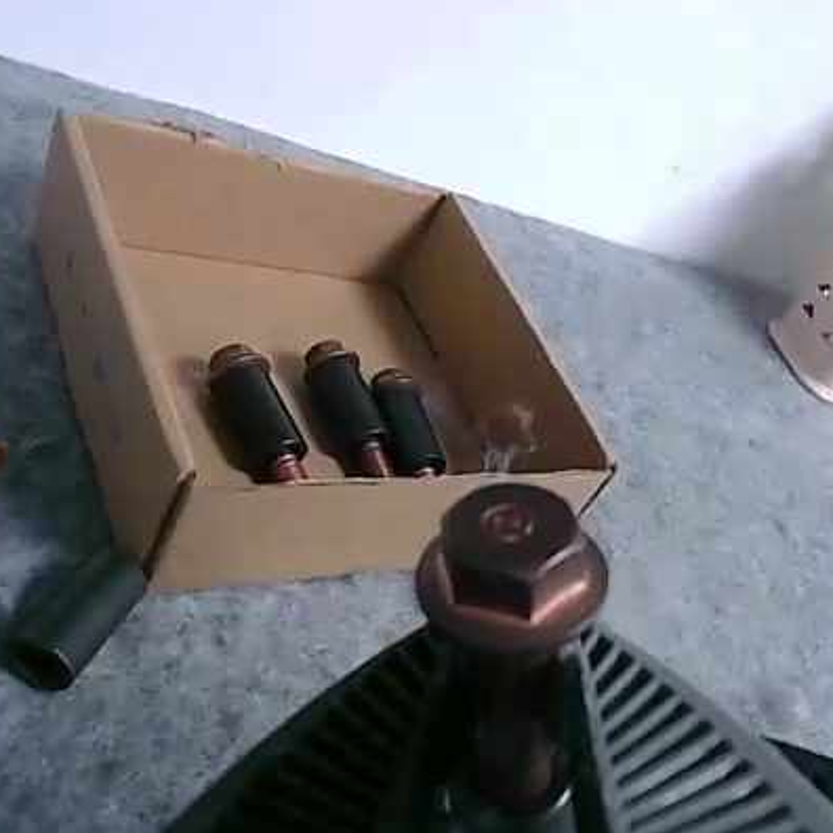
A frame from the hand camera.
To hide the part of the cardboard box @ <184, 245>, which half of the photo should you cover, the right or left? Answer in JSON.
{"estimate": "left"}
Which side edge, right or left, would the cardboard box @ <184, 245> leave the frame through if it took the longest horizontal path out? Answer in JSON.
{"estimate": "right"}
